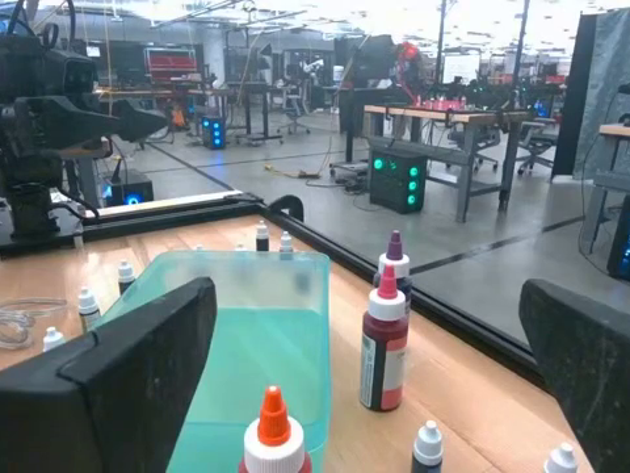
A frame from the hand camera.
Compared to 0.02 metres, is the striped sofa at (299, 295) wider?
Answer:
I don't see any striped sofa in this image.
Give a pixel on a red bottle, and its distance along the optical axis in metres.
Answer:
(385, 343), 0.318 metres
